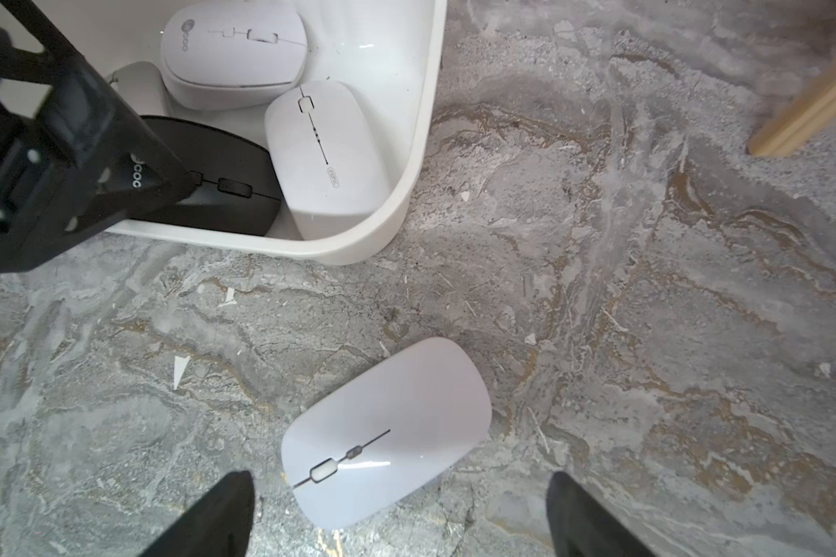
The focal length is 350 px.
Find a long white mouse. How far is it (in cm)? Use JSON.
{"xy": [331, 170], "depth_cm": 18.9}
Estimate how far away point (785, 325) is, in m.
0.18
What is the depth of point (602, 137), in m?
0.21
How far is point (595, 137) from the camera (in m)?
0.21
